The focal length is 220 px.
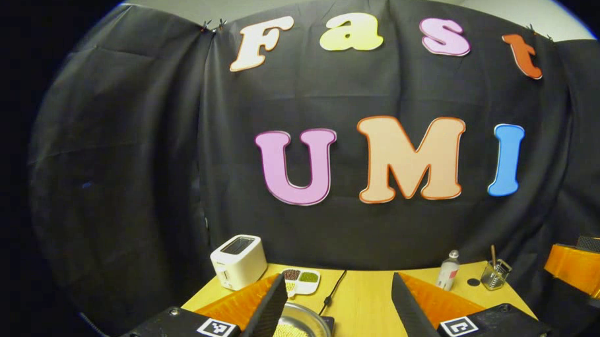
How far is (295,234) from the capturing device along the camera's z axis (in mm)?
734

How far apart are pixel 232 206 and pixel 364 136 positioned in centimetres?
58.4

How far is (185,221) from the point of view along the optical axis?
2.620 ft

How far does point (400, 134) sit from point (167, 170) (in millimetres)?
867

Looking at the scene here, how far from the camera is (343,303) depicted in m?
0.521

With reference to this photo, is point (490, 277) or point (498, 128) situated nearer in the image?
point (490, 277)

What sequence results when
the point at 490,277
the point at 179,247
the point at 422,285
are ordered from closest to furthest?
the point at 422,285 < the point at 490,277 < the point at 179,247

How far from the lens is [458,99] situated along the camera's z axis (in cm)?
51.3

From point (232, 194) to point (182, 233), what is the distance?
30.5cm

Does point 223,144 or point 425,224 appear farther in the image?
point 223,144

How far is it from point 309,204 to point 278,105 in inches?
15.95

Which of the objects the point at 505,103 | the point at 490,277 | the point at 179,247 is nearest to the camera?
the point at 490,277

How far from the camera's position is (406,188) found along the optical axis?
0.584 m

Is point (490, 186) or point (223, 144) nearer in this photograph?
point (490, 186)

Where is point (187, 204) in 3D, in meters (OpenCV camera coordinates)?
(-0.502, 0.165, 0.820)

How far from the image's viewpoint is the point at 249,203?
2.579ft

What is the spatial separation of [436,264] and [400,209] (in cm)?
30.9

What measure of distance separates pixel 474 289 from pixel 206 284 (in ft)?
3.186

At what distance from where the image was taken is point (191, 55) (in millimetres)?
772

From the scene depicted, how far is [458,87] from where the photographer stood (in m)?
0.509

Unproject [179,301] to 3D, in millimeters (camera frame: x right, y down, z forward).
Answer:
(-545, 595, 607)

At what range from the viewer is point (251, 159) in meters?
0.773

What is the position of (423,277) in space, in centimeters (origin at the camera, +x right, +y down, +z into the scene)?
(42.5, 44.2, 55.8)
